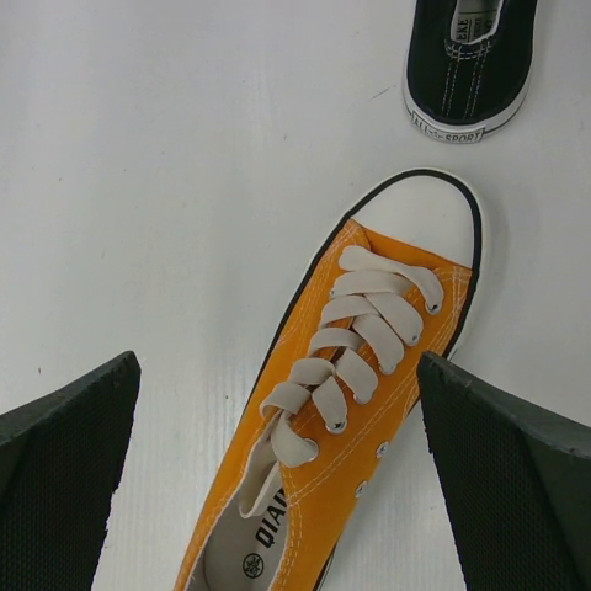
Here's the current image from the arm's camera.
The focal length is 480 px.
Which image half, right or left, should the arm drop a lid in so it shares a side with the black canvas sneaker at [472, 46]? right
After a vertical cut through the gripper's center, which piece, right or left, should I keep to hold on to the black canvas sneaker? right
